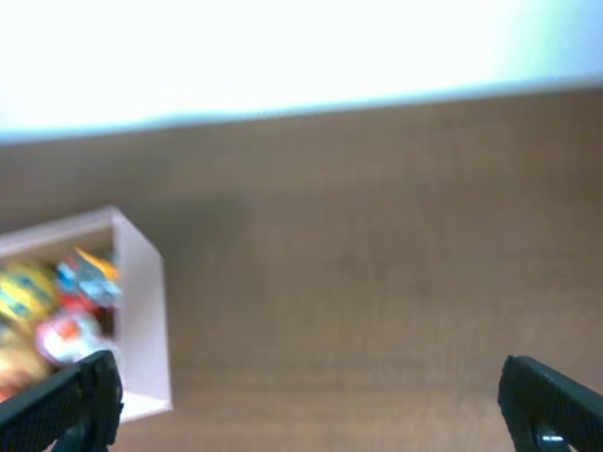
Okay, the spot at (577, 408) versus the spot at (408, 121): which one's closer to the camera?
The spot at (577, 408).
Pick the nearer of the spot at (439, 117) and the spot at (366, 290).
The spot at (366, 290).
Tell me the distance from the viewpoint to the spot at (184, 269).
20.2 inches.
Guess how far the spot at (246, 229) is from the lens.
20.9 inches.
